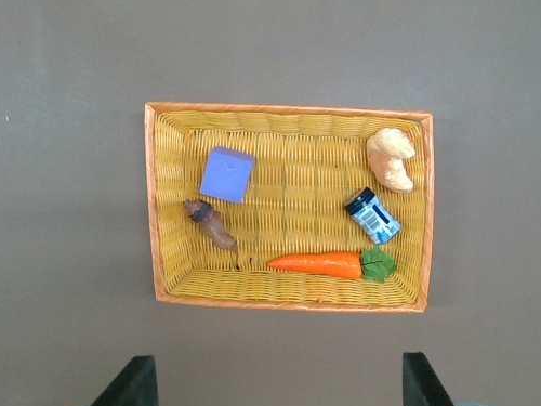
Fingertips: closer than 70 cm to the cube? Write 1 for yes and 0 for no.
1
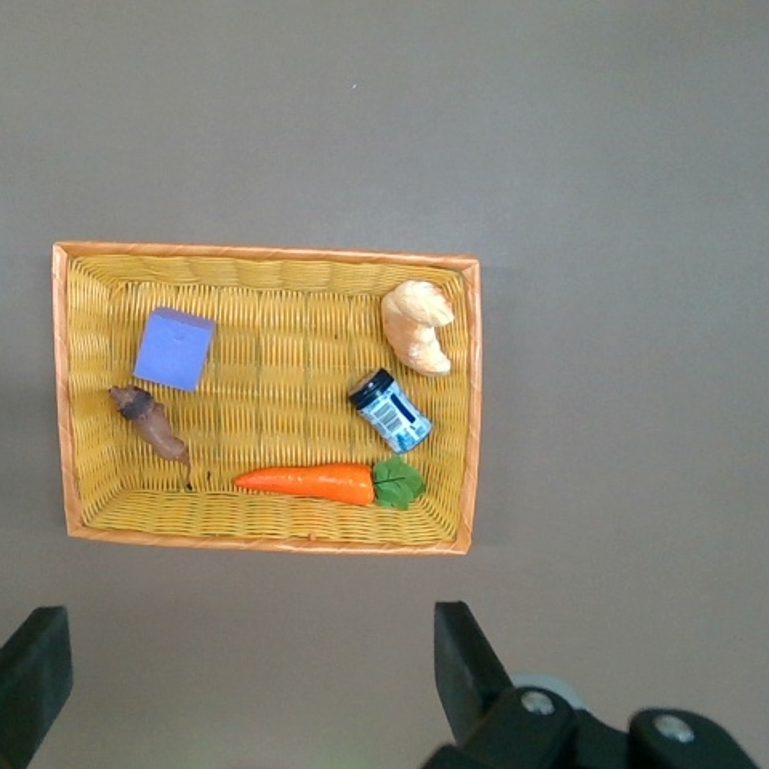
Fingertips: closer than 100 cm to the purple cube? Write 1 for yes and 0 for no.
1
